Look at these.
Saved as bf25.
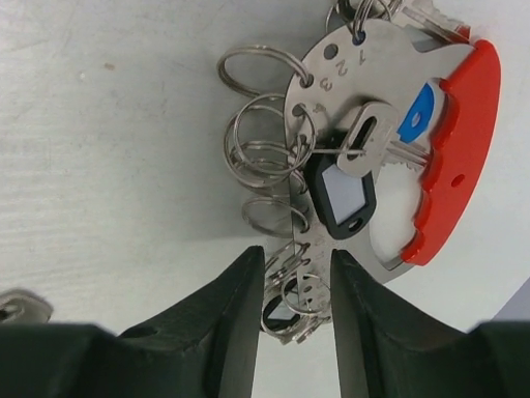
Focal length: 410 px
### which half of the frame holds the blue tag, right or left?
Right

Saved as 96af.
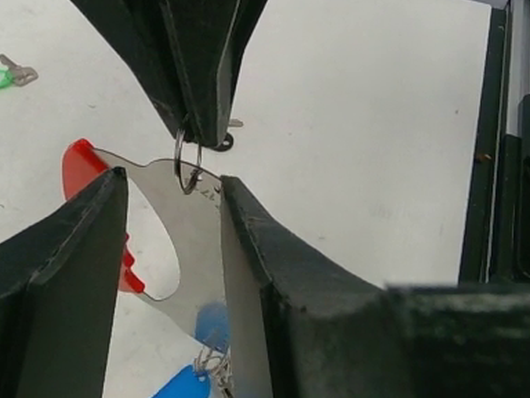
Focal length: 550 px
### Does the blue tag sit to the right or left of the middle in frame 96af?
Left

